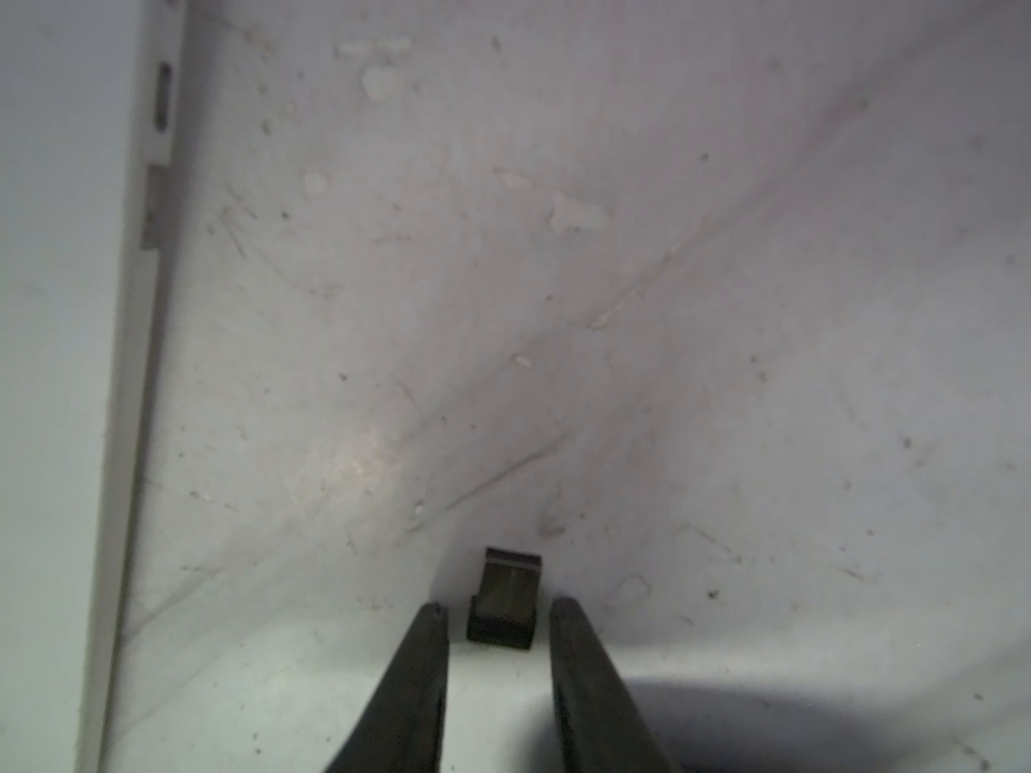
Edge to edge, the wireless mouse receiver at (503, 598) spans 0.5 in.
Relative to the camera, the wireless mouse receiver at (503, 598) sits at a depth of 3.7 in.
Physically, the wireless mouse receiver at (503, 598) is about 0.8 in in length.
